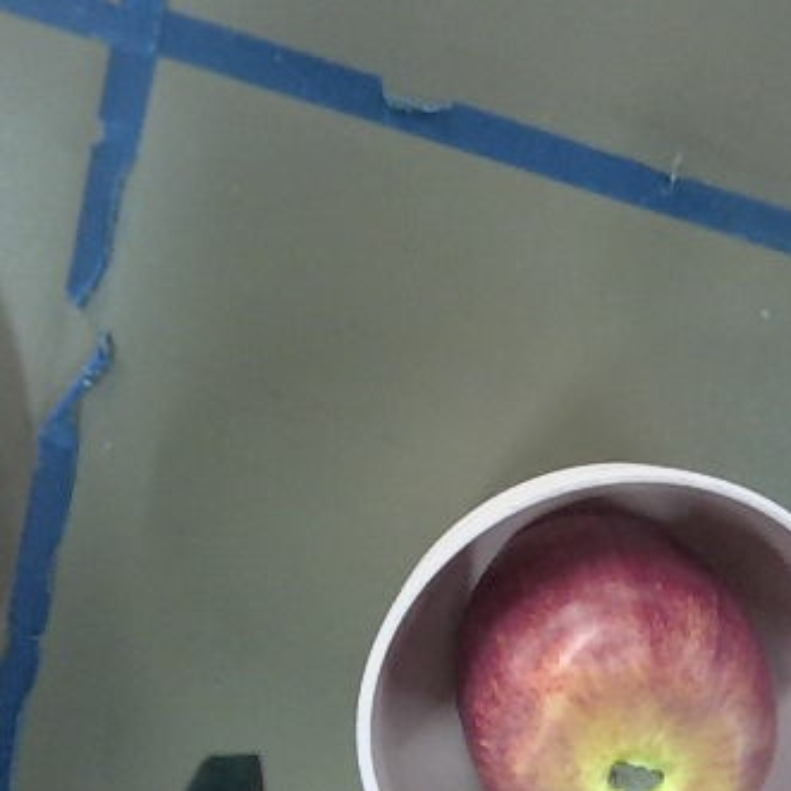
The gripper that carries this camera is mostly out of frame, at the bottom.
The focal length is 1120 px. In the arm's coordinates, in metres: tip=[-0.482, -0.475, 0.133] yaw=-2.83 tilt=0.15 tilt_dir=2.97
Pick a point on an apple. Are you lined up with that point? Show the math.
Apple: pixel (610, 682)
Going straight down, the gripper lands at: (519, 571)
Offset right in the image ≈ 0.016 m
Offset up in the image ≈ -0.017 m
Image right, in the arm's axes = (cos(yaw), sin(yaw)) = (cos(-2.83), sin(-2.83)) = (-0.952, -0.307)
Image up, in the arm's axes = (-sin(yaw), cos(yaw)) = (0.307, -0.952)
Move = offset right * image right + offset up * image up = 0.016 * (-0.952, -0.307) + (-0.017) * (0.307, -0.952) = (-0.020, 0.011) m
Target = tip + move = (-0.482, -0.475) + (-0.020, 0.011) = (-0.502, -0.464) m
Distance to move = sqrt((-0.020)^2 + 0.011^2) = 0.023 m
Lined up (within 0.02 m)? 0.023 >= 0.02, so no
